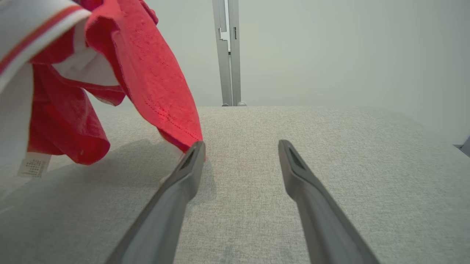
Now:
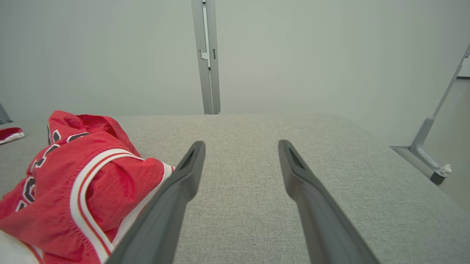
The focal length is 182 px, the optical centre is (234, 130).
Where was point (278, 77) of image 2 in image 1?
[311, 61]
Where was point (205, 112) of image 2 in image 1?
[224, 101]
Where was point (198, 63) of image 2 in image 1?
[217, 45]
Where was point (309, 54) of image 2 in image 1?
[352, 32]
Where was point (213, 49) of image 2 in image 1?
[234, 27]
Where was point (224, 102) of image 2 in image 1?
[245, 90]
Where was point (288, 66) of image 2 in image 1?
[324, 47]
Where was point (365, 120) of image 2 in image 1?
[413, 113]
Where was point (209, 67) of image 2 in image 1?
[229, 52]
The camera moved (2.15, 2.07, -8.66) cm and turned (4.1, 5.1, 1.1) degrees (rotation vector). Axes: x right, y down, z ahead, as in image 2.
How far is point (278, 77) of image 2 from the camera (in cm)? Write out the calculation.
Match in image 1: (311, 61)
Lens distortion: small
With the camera's turn undone = (311, 61) rotated by (-4.1, -5.1, -1.1) degrees = (290, 76)
Disparity in x = 290 - 278 = 12 px
Pixels from centre = 290 - 234 = 56 px
Depth = (focal length * move right - pixels from centre * move ahead) / disparity = (182 * 2.15 - 56 * (-8.66)) / 12 = (391.3 - (-484.96)) / 12 = 876.26 / 12 = 73.0 cm
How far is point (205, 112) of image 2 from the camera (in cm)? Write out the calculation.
Match in image 1: (224, 101)
Lens distortion: small
With the camera's turn undone = (224, 101) rotated by (-4.1, -5.1, -1.1) degrees = (207, 114)
Disparity in x = 207 - 205 = 2 px, too small to triangulate
Depth by eye ~ 82.0 cm
